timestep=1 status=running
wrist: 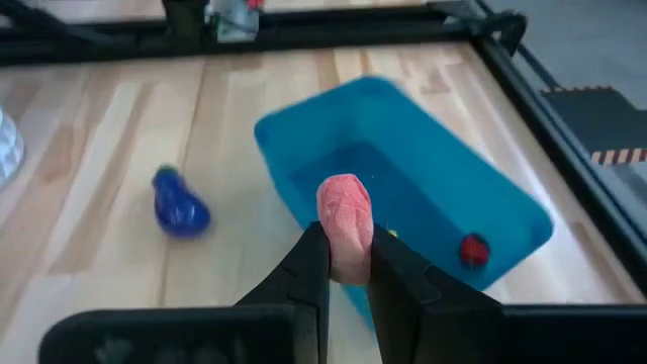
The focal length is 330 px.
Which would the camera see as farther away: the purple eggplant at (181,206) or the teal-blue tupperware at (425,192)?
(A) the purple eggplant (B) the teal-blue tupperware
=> (B)
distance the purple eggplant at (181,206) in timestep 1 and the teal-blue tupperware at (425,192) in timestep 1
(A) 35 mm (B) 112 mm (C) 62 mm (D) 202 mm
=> (D)
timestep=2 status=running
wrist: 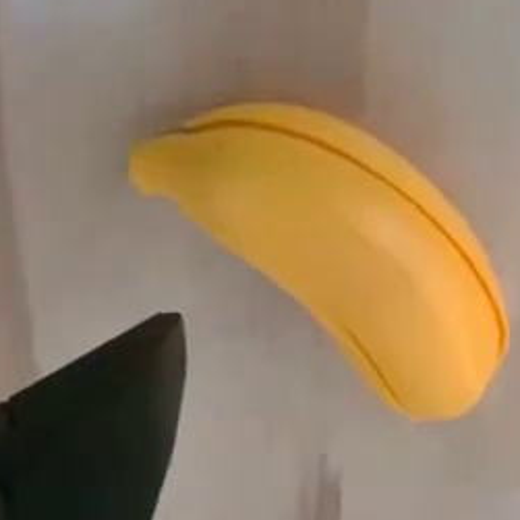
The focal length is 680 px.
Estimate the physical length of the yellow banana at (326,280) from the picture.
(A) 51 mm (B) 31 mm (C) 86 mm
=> (C)
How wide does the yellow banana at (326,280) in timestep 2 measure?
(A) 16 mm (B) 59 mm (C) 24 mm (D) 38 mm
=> (D)
